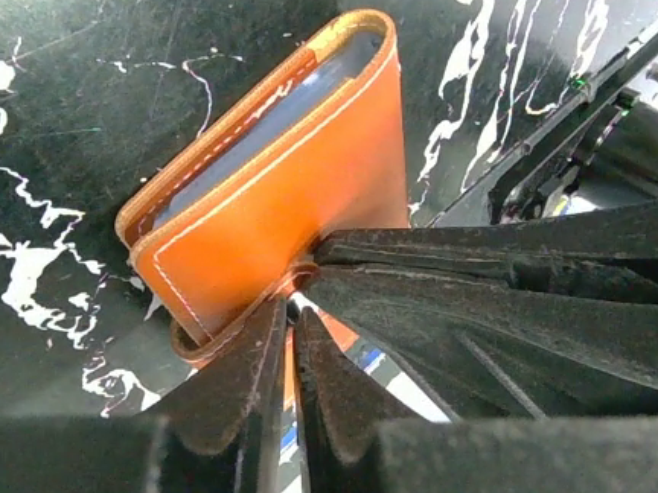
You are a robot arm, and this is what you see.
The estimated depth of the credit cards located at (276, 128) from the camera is 128mm.
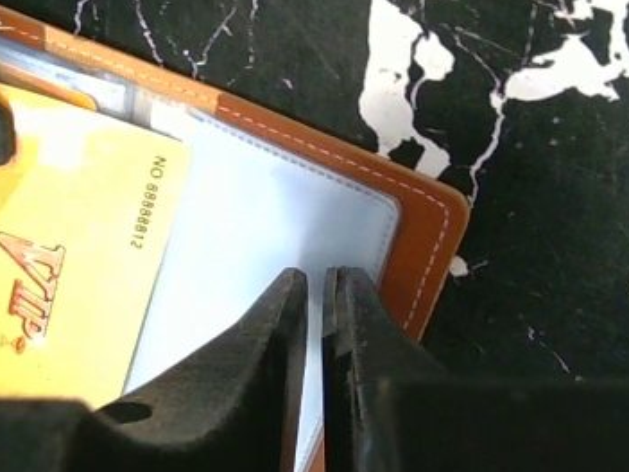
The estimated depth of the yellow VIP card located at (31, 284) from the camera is 173mm.
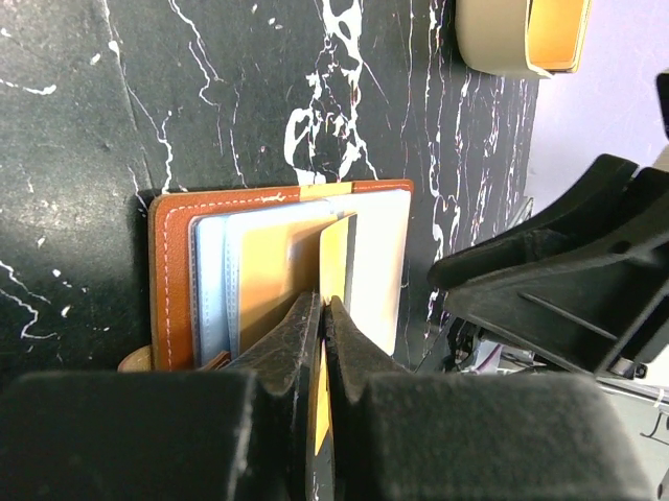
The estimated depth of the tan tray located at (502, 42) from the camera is 235mm.
